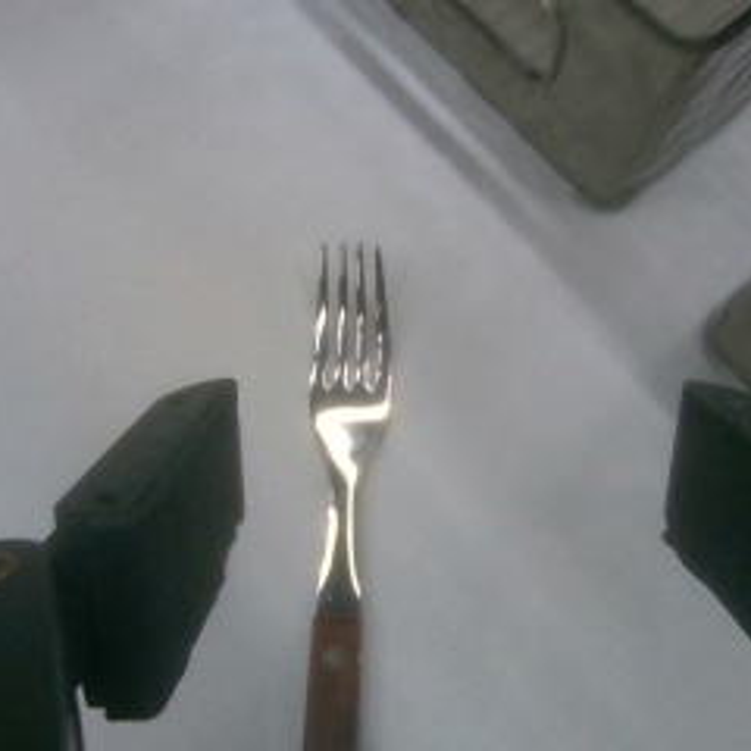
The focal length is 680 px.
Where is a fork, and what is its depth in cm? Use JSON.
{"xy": [352, 355], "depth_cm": 21.1}
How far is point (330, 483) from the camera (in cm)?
20.2
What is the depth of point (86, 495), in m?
0.07
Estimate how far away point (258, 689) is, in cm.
18.8
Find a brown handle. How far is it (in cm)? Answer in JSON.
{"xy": [336, 630], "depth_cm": 18.3}
